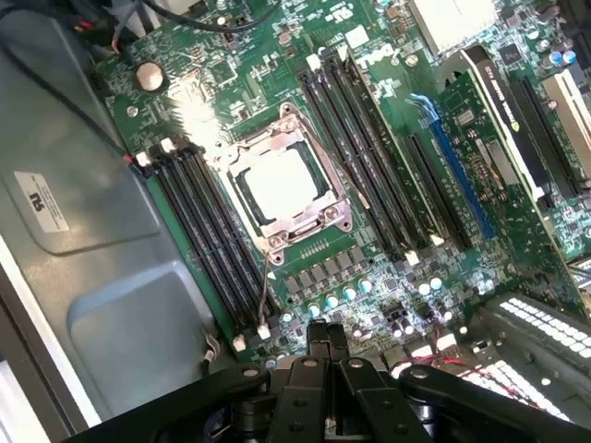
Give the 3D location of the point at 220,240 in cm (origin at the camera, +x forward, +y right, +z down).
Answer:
(26.8, -5.5, 1.1)

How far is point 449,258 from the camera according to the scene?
26.4 centimetres

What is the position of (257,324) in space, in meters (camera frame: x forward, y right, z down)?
(0.263, -0.027, 0.072)

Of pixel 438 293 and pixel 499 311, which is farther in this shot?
pixel 438 293

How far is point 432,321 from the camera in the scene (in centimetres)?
26.5

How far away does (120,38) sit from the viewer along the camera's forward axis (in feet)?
0.798

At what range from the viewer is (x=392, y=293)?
268mm

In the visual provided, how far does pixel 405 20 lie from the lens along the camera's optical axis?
0.254 m

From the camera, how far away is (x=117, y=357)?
0.548 feet

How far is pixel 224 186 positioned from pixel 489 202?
18.1cm

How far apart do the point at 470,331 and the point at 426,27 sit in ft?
0.714

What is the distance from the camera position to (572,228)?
0.842 ft

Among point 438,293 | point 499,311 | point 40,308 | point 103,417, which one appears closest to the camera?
point 40,308

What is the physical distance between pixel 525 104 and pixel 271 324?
0.231 m

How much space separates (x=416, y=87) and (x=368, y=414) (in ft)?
0.776

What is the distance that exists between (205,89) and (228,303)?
0.159m

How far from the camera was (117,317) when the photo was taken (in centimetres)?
18.0

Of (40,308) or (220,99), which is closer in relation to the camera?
(40,308)

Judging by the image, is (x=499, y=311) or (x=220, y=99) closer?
(x=499, y=311)

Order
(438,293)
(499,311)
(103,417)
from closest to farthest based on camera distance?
(103,417), (499,311), (438,293)

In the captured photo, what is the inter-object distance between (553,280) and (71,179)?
0.273 metres

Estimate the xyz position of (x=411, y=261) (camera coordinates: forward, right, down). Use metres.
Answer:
(0.246, 0.079, 0.024)

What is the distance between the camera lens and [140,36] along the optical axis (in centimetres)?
27.8
